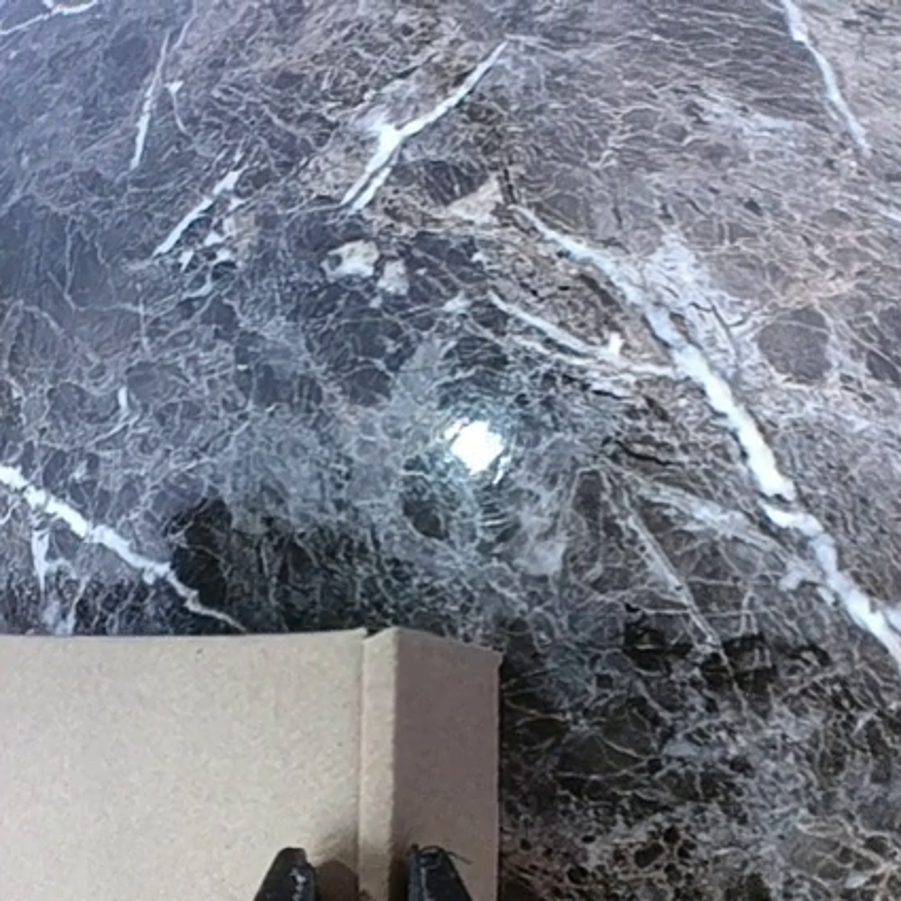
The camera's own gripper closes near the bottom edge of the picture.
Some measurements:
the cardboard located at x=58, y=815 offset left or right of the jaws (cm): 5.7 left
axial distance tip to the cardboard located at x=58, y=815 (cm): 2.0
